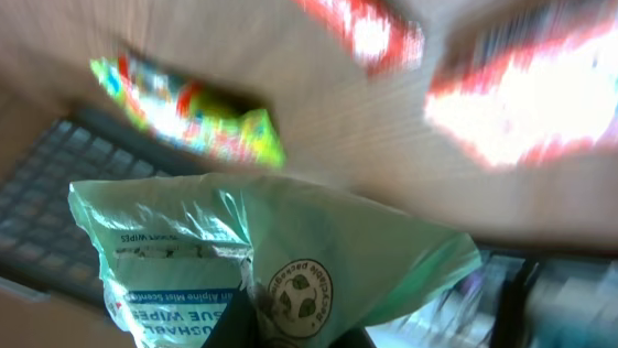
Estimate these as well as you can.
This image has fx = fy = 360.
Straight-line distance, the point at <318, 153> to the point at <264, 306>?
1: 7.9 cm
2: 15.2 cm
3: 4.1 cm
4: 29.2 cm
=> 4: 29.2 cm
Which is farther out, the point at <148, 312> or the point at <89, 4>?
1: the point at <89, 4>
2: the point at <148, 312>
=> 1: the point at <89, 4>
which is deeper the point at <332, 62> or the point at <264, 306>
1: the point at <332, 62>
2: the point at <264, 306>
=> 1: the point at <332, 62>
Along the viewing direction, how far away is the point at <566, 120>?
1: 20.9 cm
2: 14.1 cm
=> 2: 14.1 cm
